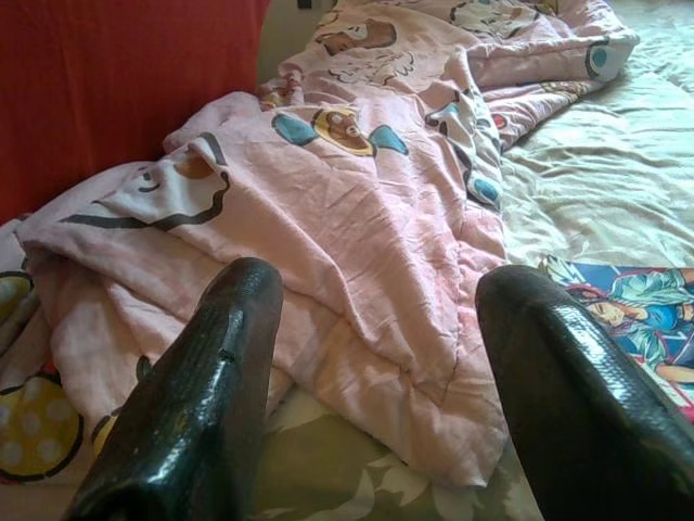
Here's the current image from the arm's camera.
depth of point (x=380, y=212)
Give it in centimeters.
34.9 cm

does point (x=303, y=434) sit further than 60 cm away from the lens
nope

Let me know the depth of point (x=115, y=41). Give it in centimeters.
38.1 cm

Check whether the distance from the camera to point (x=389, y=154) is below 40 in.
yep

